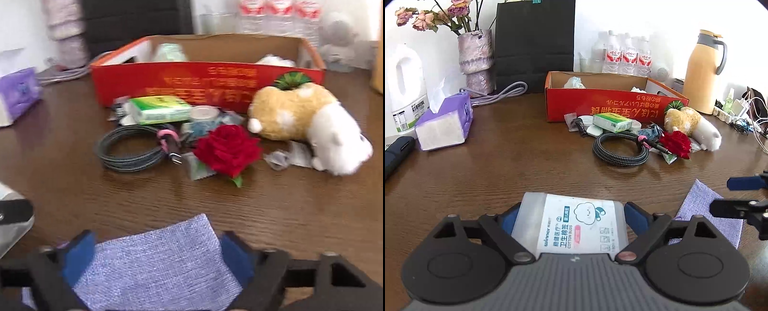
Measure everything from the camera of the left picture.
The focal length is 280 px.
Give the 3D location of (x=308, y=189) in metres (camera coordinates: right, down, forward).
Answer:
(0.110, 0.030, 0.241)

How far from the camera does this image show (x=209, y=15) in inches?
24.06

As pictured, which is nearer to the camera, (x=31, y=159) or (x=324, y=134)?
(x=324, y=134)

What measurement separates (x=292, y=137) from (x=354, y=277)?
23.6 cm

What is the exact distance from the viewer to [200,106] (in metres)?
0.38

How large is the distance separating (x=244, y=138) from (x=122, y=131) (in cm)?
15.2

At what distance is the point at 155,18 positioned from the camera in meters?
0.56

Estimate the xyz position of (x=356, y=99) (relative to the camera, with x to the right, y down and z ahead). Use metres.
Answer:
(0.287, -0.098, 0.410)

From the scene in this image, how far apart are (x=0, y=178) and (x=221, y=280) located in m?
0.29

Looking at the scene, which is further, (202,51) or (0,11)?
(0,11)

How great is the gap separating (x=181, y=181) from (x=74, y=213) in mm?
105

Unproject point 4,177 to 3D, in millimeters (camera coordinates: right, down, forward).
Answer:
(-232, 25, 287)

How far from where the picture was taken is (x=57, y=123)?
39.8 centimetres

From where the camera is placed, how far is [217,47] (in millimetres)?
542

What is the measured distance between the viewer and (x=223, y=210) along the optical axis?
22.8 cm

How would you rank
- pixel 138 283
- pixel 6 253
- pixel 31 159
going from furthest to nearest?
pixel 31 159 > pixel 6 253 > pixel 138 283

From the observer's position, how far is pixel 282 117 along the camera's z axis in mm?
281

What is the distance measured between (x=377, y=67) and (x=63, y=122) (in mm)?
585

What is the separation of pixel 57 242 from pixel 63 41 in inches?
25.17

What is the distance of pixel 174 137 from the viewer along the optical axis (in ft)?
0.94

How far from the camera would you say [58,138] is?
1.163ft

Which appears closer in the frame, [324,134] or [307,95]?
[324,134]

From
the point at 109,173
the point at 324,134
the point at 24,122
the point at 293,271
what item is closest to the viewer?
the point at 293,271
